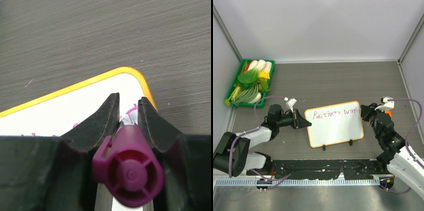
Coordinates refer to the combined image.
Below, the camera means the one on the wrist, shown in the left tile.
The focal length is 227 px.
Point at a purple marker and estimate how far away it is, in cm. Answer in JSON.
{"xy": [128, 163], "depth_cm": 5.8}
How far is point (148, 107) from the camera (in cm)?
11.9
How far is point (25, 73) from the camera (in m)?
0.492
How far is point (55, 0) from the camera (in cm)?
57.0
